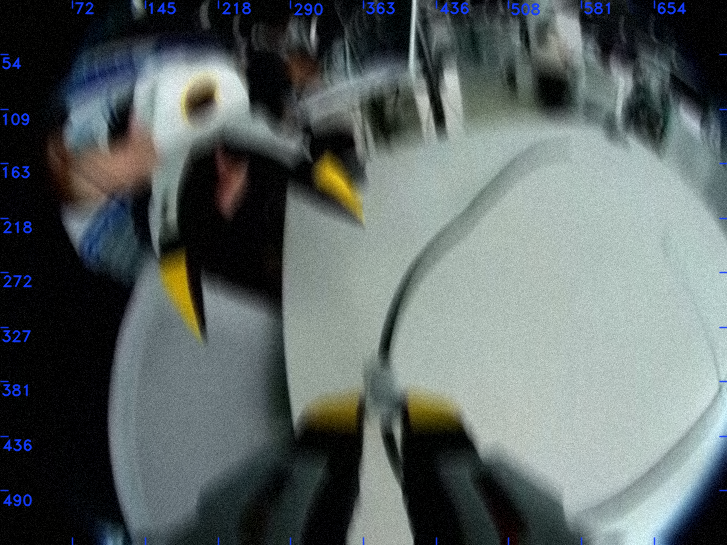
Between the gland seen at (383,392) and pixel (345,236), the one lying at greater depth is pixel (345,236).
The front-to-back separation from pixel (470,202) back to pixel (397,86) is 5.1 centimetres.
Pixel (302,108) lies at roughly 39.1 centimetres from the camera.
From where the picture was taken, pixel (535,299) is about 20.3 centimetres away.
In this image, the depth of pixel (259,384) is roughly 24.8 centimetres.
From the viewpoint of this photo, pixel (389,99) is 177.3 centimetres away.
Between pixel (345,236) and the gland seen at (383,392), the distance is 24.9 centimetres.
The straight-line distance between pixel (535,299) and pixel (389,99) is 234.0 centimetres.
